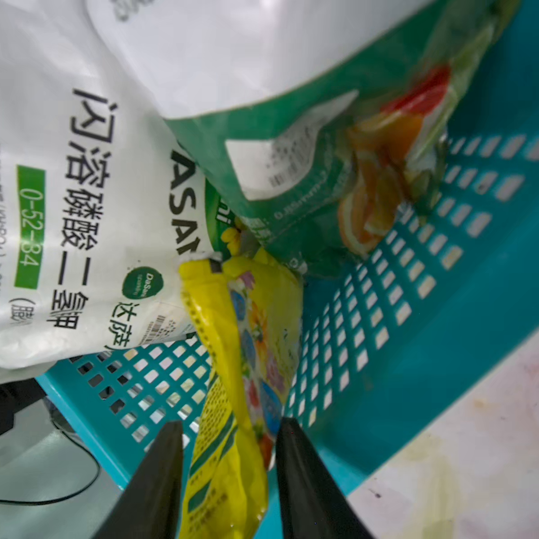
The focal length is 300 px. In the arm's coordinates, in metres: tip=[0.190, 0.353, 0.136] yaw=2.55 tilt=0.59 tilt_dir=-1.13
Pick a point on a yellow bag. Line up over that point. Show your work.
Yellow bag: pixel (223, 492)
Going straight down, the gripper lands at: (228, 436)
Gap right in the picture ≈ 0.009 m
Gap up in the picture ≈ 0.001 m
Picture right, in the arm's axes = (cos(yaw), sin(yaw)) = (cos(2.55), sin(2.55)) = (-0.830, 0.558)
Picture up, in the arm's axes = (-sin(yaw), cos(yaw)) = (-0.558, -0.830)
Move = gap right * picture right + gap up * picture up = 0.009 * (-0.830, 0.558) + 0.001 * (-0.558, -0.830) = (-0.008, 0.004) m
Goal = tip + move = (0.190, 0.353) + (-0.008, 0.004) = (0.182, 0.357) m
Distance to move = sqrt((-0.008)^2 + 0.004^2) = 0.009 m
Lined up before the move (within 0.02 m)? 0.009 < 0.02, so yes
